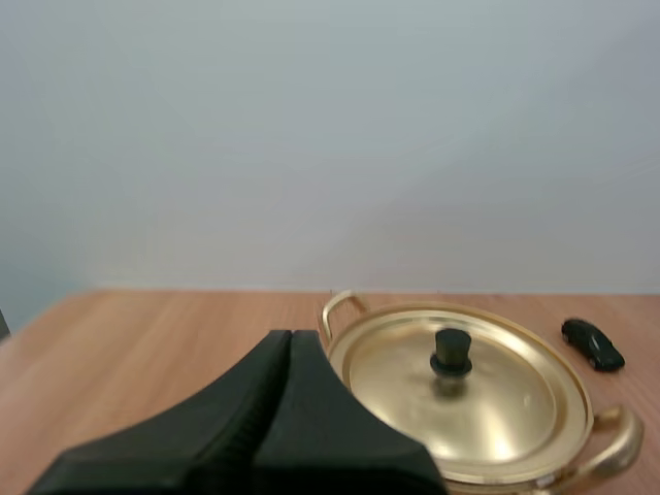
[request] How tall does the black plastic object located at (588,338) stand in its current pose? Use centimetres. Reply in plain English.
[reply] Its top is 2.1 cm up.
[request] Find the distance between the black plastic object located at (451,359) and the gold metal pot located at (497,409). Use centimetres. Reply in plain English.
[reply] The distance is about 3.8 cm.
